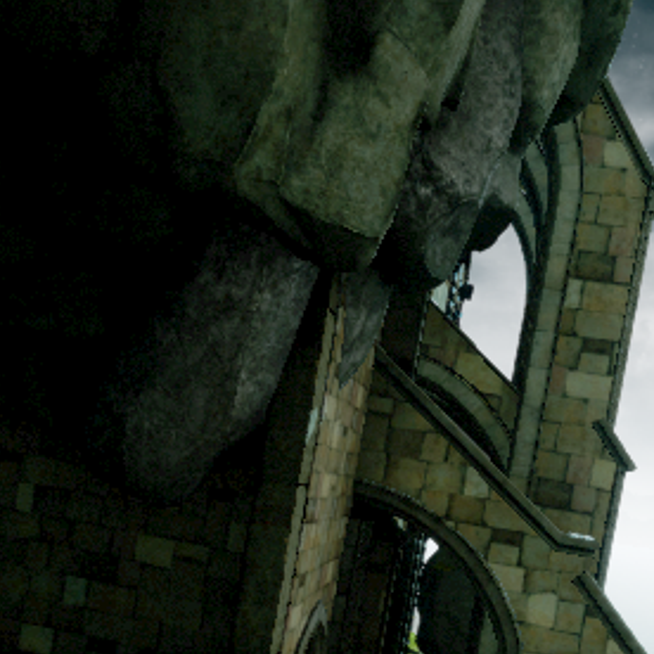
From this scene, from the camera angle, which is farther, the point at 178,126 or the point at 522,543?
the point at 522,543

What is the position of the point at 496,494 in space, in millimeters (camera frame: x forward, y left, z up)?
(13371, -3083, -3058)

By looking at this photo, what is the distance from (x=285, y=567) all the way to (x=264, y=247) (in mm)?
4136

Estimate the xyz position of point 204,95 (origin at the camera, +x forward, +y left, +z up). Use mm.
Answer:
(9174, 1315, 2392)

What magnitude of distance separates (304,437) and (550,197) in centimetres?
1112

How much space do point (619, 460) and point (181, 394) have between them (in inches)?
449

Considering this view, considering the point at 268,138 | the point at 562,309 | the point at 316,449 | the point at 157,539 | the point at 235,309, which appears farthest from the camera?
the point at 562,309

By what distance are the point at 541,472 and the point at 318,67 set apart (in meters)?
11.3

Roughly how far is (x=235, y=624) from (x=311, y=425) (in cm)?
292

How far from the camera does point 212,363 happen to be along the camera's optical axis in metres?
9.76

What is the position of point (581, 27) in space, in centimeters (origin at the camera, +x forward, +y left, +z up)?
(1289, -396, 444)

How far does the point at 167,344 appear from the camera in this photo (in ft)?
32.0

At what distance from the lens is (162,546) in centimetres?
1036

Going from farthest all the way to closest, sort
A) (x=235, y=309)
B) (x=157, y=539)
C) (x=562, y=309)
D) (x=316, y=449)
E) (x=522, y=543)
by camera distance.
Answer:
1. (x=562, y=309)
2. (x=522, y=543)
3. (x=316, y=449)
4. (x=157, y=539)
5. (x=235, y=309)

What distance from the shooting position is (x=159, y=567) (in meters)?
10.3

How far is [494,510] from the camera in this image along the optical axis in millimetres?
13311

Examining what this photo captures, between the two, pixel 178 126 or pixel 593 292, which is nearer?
pixel 178 126

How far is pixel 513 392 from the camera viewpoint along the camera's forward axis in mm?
17865

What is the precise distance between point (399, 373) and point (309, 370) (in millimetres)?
4002

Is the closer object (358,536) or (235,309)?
(235,309)

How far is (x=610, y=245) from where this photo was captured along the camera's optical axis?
18113mm

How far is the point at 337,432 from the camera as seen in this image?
38.9 feet

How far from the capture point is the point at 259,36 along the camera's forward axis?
29.4 ft
